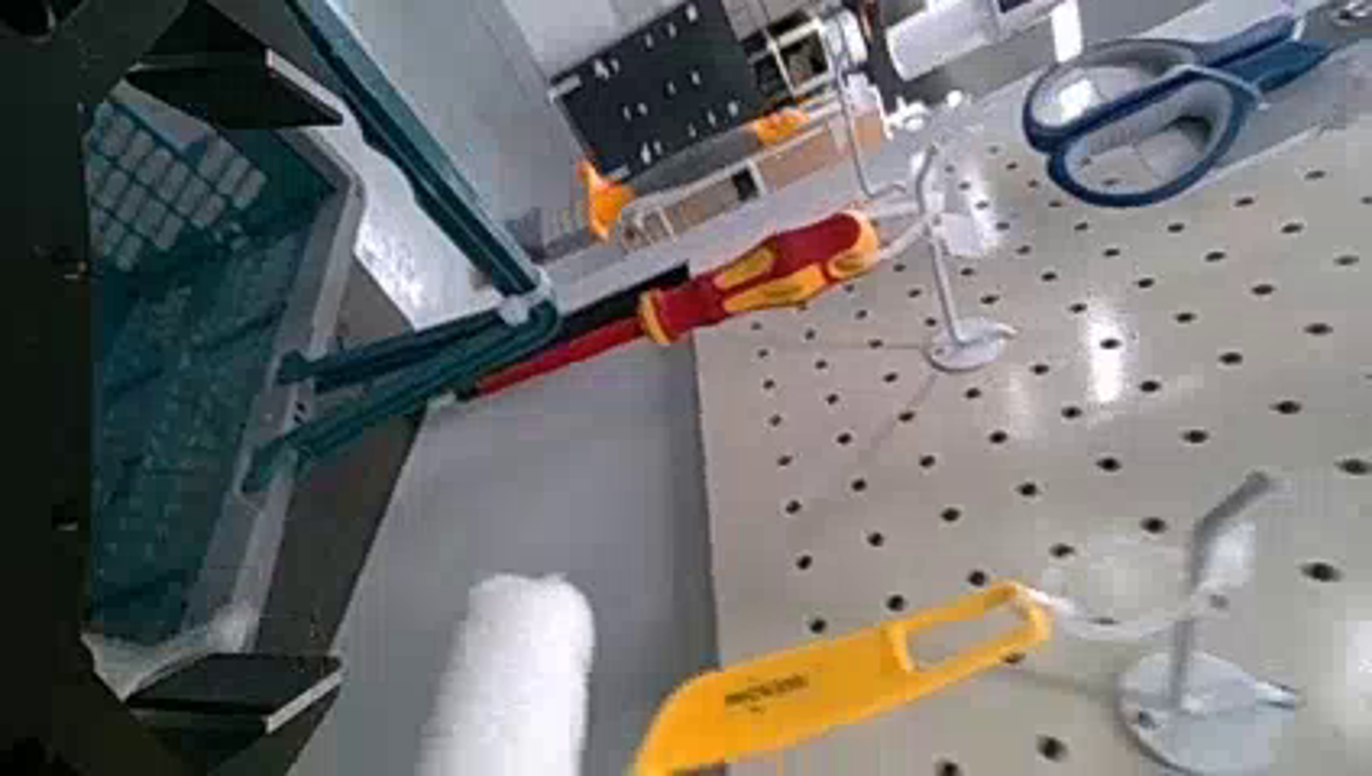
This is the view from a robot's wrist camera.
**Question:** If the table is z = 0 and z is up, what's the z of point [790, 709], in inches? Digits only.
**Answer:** 4.0

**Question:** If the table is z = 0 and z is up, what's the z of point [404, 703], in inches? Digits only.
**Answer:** 0.0

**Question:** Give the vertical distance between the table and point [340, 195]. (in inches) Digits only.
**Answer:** 7.9

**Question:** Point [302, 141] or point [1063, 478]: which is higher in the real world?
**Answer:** point [302, 141]

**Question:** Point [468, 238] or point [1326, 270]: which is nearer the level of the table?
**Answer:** point [1326, 270]

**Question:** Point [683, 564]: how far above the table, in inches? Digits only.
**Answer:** 0.0

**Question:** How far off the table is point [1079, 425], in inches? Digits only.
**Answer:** 1.2

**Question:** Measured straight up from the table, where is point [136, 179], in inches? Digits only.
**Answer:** 9.9

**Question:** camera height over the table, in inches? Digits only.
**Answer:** 10.1

